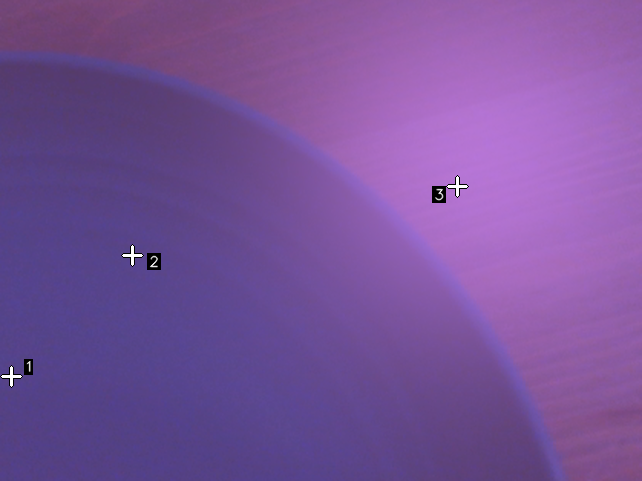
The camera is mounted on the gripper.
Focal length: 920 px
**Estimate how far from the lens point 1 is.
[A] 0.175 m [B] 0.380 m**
A

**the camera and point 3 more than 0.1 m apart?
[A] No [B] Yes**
B

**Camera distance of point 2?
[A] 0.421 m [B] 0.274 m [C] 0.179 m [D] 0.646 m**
C

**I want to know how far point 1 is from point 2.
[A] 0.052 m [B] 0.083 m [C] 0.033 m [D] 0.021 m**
C

